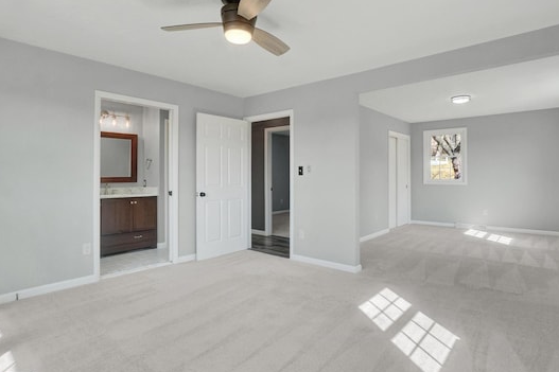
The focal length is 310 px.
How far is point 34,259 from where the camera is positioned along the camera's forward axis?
3.34 meters

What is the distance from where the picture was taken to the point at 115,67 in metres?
3.78

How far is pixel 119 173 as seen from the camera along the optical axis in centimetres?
536

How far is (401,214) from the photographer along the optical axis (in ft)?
23.4

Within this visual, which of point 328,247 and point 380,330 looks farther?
point 328,247

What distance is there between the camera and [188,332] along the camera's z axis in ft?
8.22

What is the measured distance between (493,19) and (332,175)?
237cm

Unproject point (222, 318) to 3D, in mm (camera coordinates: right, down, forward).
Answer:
(-467, 1100, 2721)

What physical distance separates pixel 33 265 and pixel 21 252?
0.17 m

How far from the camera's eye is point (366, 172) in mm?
5659

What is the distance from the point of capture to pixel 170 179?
443 cm

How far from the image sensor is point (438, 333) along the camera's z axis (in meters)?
2.37

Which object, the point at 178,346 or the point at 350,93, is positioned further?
the point at 350,93

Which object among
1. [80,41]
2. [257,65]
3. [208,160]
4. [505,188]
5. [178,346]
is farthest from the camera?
[505,188]

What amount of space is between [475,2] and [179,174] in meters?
3.81

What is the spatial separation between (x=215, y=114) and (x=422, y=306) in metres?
3.75

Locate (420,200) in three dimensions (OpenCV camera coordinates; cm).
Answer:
(346, 35, 747)

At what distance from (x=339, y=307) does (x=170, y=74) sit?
3425mm

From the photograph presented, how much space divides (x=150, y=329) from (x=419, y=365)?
197 cm

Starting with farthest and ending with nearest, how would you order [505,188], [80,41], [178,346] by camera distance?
1. [505,188]
2. [80,41]
3. [178,346]

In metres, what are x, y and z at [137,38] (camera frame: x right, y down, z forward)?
(-1.34, -1.40, 3.01)

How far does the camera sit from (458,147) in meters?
6.89
